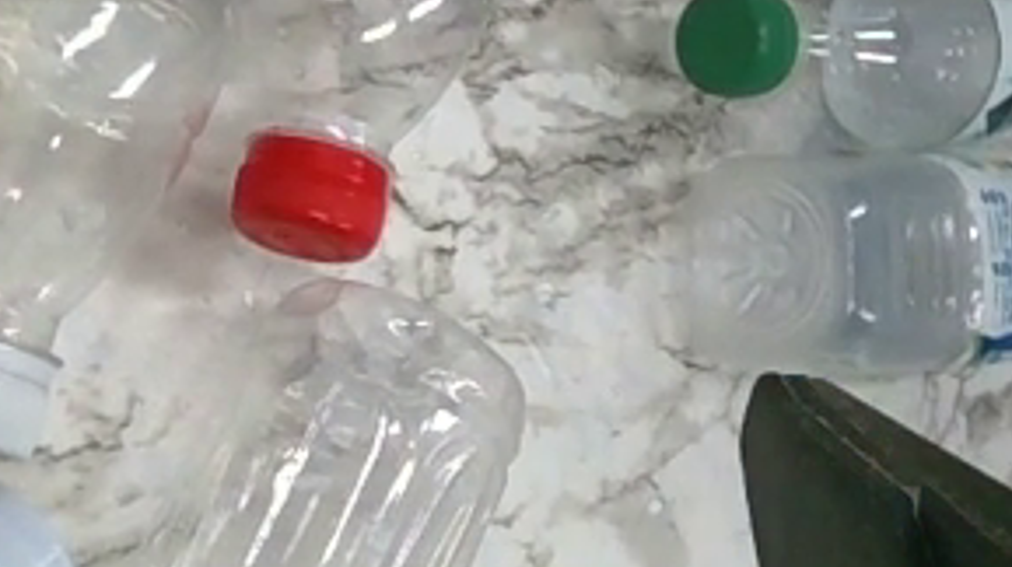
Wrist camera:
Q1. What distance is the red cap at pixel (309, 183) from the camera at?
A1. The camera is 30.9 cm from the red cap at pixel (309, 183).

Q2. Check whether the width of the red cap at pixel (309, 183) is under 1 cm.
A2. no

